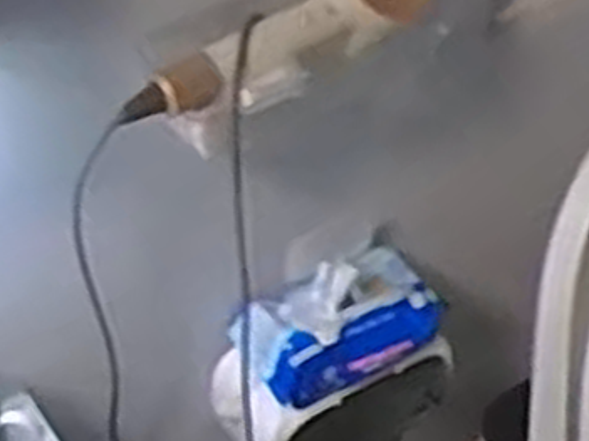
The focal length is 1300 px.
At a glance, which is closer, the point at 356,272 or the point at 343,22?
the point at 343,22

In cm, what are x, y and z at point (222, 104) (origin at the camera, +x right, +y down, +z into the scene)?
(-5.2, -8.3, 93.8)

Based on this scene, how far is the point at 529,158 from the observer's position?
1288 mm

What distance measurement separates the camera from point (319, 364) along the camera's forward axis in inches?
46.10

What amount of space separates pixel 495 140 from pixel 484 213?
9.6 cm

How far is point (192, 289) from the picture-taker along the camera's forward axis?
3.575 feet

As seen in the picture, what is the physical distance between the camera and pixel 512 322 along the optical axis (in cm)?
148.9

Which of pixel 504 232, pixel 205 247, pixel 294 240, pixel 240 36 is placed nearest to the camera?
pixel 240 36

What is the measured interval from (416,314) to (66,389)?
33.0 cm

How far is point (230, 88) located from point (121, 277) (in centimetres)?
21.2

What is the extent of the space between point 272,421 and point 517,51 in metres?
0.420

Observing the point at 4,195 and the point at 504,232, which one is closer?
the point at 4,195

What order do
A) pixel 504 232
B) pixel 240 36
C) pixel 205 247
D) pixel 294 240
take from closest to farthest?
pixel 240 36, pixel 205 247, pixel 294 240, pixel 504 232

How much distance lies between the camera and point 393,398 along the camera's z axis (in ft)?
4.114

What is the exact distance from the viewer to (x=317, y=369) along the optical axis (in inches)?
46.08

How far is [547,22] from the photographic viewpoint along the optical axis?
1.262 m

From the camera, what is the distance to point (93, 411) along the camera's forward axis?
1160 mm

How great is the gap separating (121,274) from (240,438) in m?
0.234

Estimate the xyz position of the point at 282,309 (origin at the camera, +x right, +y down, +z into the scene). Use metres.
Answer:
(-0.011, 0.082, 1.196)

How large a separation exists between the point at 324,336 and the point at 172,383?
145mm

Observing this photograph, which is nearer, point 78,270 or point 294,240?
point 78,270

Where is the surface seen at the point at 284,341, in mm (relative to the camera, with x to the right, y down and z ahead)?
(-9, 109, 1168)

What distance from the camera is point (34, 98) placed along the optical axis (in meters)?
0.940
